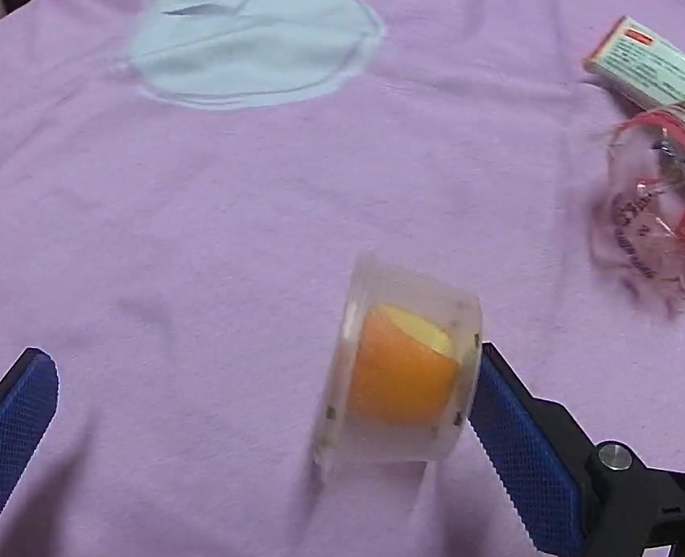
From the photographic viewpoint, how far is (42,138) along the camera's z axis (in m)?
0.20

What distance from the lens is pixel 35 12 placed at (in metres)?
0.26

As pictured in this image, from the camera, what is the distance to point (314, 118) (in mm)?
215

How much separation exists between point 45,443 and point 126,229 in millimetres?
87

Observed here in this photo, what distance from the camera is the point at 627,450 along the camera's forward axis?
0.250ft

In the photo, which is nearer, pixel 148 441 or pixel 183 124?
pixel 148 441

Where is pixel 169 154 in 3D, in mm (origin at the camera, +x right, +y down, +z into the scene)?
(-73, -52, 198)

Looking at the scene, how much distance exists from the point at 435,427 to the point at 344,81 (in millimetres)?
179

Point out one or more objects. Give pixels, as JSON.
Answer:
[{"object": "crumpled clear wrapper", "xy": [662, 204]}]

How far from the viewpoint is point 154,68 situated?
9.06 inches

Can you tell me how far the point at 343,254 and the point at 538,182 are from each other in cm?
9.3

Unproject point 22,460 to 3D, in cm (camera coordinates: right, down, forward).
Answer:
(-6.5, 4.1, 8.4)

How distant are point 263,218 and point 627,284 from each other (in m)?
0.15

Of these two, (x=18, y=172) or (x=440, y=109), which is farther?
(x=440, y=109)

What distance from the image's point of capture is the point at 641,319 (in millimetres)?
165

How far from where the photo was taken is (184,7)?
26.0 cm

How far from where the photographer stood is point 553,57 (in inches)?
10.05

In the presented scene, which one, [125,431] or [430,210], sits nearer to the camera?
[125,431]
